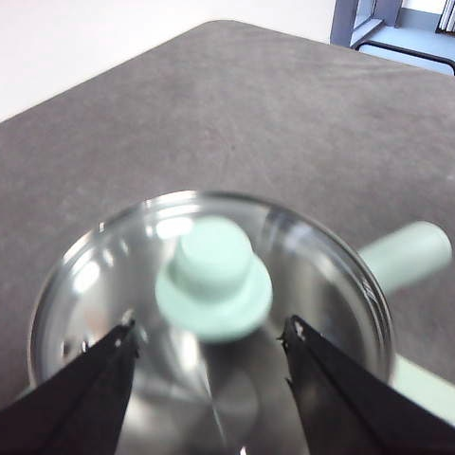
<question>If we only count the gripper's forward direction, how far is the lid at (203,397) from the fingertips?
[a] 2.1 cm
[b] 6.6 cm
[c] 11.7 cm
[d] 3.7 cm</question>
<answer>b</answer>
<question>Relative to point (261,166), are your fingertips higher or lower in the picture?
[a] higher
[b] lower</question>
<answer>b</answer>
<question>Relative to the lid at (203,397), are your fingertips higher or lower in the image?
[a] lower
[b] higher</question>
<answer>b</answer>
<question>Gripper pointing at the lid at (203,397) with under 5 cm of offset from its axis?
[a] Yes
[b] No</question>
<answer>b</answer>
